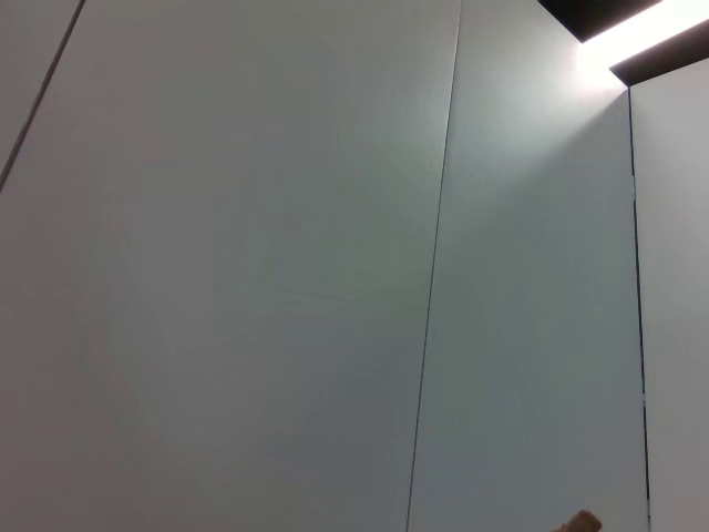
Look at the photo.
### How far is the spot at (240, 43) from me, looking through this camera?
59 cm.

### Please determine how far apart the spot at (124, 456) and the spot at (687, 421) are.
71 cm.

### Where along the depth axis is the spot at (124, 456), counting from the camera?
45 cm.

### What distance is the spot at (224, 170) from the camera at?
55 cm.

